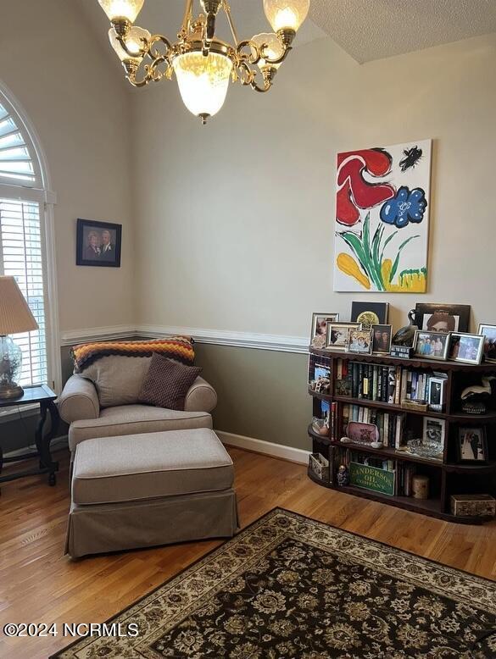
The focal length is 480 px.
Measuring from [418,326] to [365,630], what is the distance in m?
1.75

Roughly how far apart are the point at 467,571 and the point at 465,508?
52cm

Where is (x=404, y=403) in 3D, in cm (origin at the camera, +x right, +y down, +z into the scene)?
(95, 45, 289)

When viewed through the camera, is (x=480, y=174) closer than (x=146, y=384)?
Yes

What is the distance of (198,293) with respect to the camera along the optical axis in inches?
159

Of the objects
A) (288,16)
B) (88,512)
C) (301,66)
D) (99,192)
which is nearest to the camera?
(288,16)

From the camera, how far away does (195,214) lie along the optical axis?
3967mm

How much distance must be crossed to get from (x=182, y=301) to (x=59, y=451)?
156 cm

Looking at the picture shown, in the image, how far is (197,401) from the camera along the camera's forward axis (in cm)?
325

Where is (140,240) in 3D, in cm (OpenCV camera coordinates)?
(-97, -81, 433)

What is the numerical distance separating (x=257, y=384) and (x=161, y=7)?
9.39 ft

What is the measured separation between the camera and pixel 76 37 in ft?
12.1

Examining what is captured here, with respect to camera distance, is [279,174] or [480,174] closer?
[480,174]

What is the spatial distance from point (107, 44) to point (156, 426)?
3064 mm

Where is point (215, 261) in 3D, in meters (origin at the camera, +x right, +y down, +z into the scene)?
(-0.26, -0.56, 3.89)

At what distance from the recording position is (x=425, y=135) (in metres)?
2.95

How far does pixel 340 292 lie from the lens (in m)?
3.32

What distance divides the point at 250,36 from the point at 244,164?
2.83ft

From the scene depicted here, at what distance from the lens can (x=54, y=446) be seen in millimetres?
3781

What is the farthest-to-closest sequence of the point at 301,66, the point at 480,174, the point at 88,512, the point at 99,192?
the point at 99,192
the point at 301,66
the point at 480,174
the point at 88,512

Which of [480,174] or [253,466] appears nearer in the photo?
[480,174]

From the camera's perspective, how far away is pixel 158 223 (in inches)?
165

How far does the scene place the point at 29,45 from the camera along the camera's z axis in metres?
3.38
